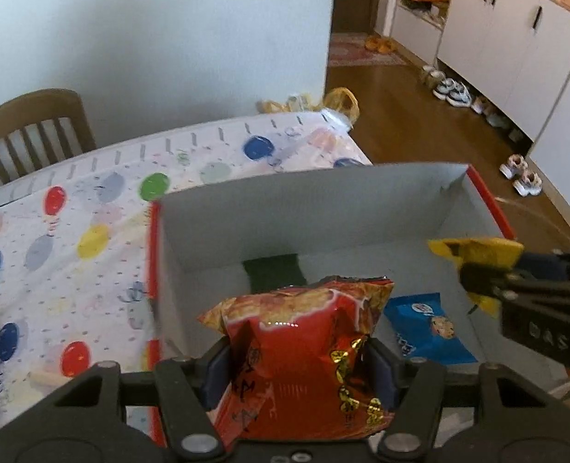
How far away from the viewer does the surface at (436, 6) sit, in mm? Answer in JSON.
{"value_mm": 1873}
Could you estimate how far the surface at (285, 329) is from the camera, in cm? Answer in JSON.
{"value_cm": 12.8}
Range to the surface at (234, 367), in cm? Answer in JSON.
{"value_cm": 12.7}
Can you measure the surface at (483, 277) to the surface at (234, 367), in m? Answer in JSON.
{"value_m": 0.150}
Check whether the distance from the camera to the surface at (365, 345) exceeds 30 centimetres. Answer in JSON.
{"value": false}
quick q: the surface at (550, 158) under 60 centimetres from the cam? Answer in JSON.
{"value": false}
